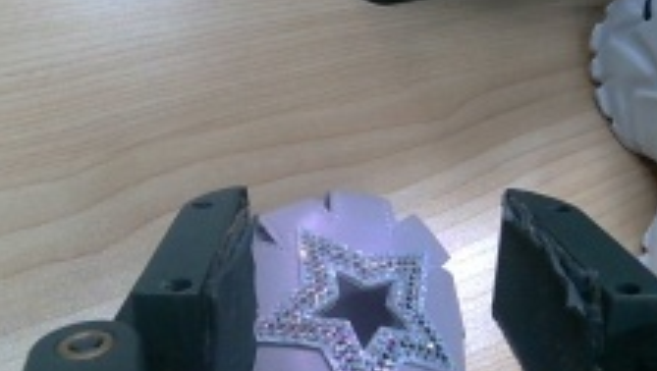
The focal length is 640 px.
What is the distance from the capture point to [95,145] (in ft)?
0.66

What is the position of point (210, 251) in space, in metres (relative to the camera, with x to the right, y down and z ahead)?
(-0.017, 0.010, 0.090)

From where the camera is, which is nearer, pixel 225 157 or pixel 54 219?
pixel 54 219

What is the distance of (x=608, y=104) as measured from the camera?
0.26 m

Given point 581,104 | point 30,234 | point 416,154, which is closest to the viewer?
point 30,234

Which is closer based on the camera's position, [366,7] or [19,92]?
[19,92]

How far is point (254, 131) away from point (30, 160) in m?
0.07

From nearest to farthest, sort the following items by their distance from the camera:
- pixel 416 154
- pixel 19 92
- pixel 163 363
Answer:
1. pixel 163 363
2. pixel 19 92
3. pixel 416 154

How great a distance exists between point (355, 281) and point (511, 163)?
117mm

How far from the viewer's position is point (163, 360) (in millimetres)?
79

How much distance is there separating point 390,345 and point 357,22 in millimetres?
163

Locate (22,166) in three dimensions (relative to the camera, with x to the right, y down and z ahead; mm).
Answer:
(-91, -5, 193)

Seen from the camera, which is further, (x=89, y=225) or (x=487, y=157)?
(x=487, y=157)

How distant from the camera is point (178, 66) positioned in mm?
228

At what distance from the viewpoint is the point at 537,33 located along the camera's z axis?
28.3 cm

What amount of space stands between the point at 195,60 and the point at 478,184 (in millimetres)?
109

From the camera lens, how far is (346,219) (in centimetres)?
15.8

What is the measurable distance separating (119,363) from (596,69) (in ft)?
0.82

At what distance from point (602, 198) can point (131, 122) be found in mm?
170

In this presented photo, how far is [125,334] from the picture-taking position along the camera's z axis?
76mm

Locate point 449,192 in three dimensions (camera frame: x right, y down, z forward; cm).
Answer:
(4.2, 0.3, 22.3)

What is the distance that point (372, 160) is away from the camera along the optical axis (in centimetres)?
22.4

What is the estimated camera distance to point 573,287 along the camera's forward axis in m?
0.08
